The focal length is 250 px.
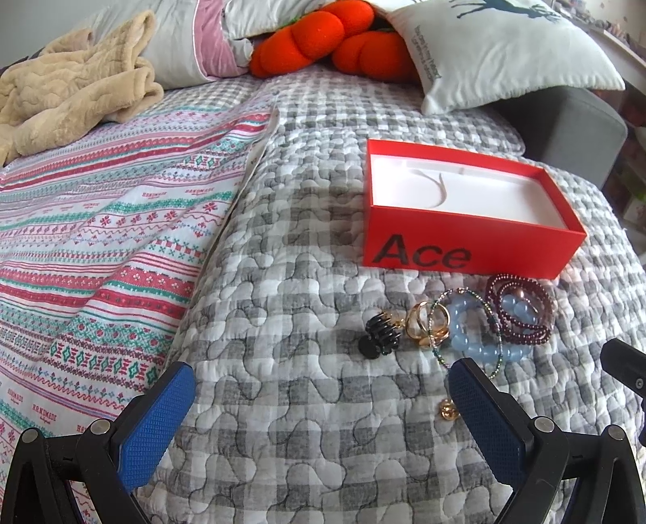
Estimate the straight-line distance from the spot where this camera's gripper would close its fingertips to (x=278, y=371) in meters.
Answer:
0.052

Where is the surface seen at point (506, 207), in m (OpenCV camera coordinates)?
(0.153, -0.054, 0.212)

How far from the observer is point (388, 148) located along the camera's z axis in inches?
9.29

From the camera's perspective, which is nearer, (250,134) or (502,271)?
(502,271)

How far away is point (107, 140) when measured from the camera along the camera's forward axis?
478 mm

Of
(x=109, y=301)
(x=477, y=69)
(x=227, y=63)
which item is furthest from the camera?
(x=227, y=63)

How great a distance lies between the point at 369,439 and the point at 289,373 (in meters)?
0.060

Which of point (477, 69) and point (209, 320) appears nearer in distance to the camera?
point (209, 320)

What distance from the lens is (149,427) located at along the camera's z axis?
0.069 m

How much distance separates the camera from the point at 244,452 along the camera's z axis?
13.6 centimetres

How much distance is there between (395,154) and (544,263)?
0.514ft

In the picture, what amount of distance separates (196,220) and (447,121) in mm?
421

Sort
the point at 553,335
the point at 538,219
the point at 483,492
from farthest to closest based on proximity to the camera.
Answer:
the point at 538,219 > the point at 553,335 > the point at 483,492

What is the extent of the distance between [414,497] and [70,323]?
1.093 ft

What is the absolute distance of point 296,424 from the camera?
0.485 ft

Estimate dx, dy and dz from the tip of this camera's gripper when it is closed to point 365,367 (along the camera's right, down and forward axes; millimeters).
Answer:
(25, 22, 39)

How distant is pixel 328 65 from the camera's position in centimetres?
67.6

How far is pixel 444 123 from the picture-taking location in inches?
16.52

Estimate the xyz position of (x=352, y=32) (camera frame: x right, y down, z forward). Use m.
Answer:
(0.068, -0.579, 0.549)

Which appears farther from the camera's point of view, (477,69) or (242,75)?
(242,75)

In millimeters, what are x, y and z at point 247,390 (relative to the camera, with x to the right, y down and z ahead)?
(-45, 70, 162)

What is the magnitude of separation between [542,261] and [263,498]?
25.4cm

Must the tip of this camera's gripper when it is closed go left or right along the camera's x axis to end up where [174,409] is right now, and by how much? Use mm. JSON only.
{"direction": "left", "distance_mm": 52}

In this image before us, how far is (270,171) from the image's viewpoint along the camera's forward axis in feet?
1.028

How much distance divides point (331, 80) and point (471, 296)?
58.5 centimetres

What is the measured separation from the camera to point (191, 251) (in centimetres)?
29.5

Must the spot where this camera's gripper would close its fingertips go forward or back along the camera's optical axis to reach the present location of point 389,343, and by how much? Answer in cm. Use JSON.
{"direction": "forward", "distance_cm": 3.1}
